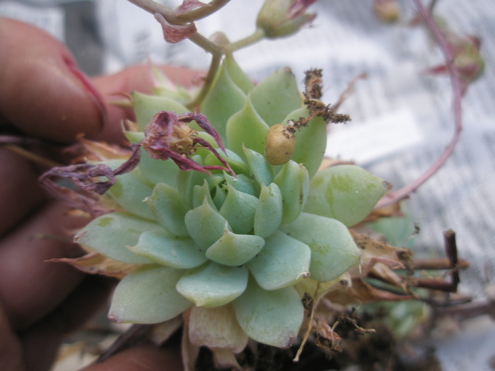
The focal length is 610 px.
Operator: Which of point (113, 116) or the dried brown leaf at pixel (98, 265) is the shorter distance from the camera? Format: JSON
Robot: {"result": "dried brown leaf at pixel (98, 265)"}
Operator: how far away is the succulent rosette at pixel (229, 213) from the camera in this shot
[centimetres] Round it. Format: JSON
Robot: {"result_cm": 10}
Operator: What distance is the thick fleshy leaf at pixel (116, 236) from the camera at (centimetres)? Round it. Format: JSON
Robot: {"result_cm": 11}
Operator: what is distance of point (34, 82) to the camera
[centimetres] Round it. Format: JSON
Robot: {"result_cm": 14}
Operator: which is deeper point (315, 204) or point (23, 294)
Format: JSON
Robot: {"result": "point (23, 294)"}
